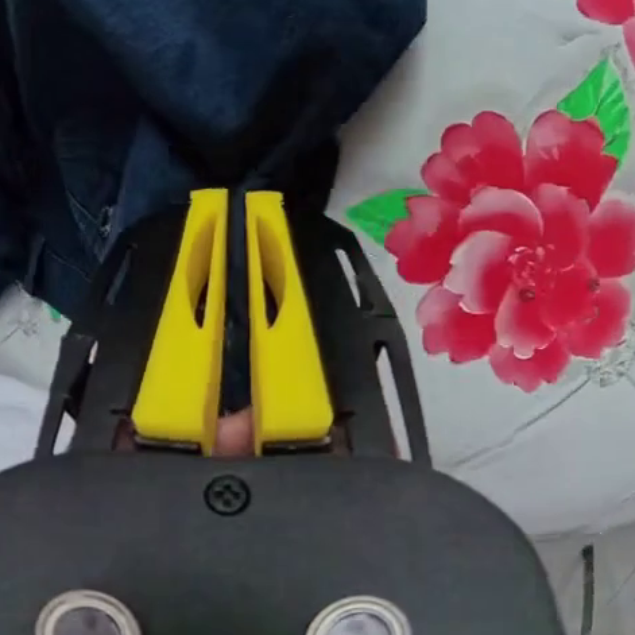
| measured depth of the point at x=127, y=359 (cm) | 6.9 |
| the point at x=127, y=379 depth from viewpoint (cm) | 6.6 |
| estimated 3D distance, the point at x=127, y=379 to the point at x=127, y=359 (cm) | 0.5 |
